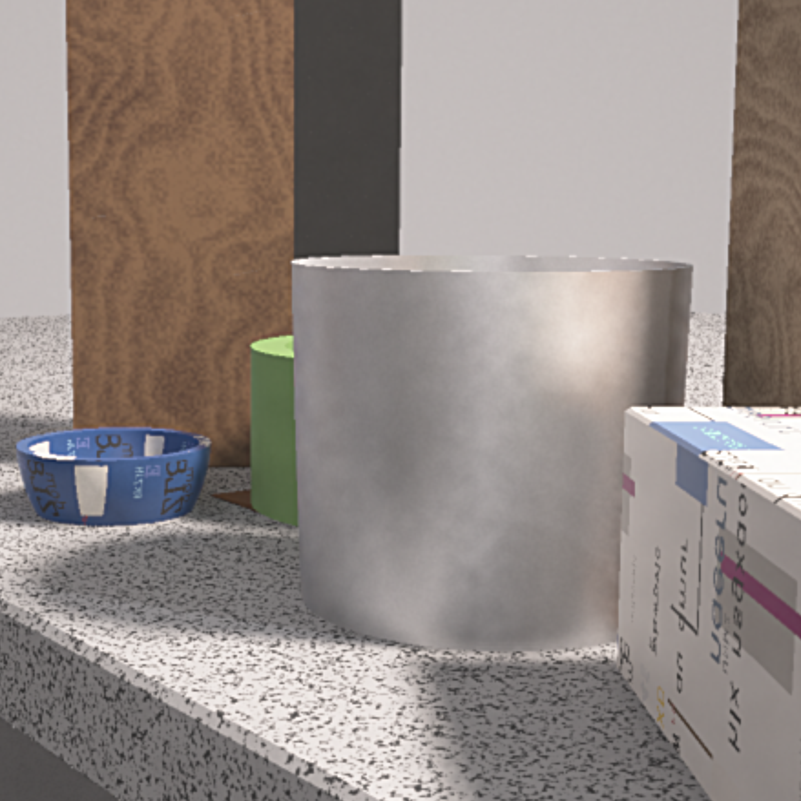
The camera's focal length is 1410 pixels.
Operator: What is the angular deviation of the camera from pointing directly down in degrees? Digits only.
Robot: 82
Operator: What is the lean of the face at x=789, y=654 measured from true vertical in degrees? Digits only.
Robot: 0
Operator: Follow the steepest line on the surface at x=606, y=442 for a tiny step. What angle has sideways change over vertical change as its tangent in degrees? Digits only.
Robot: 2
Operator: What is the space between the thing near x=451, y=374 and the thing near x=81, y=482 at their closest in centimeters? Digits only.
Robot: 6.4
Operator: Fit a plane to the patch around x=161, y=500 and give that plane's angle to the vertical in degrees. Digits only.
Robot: 20
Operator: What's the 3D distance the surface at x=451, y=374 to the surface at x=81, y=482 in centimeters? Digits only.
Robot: 14.9
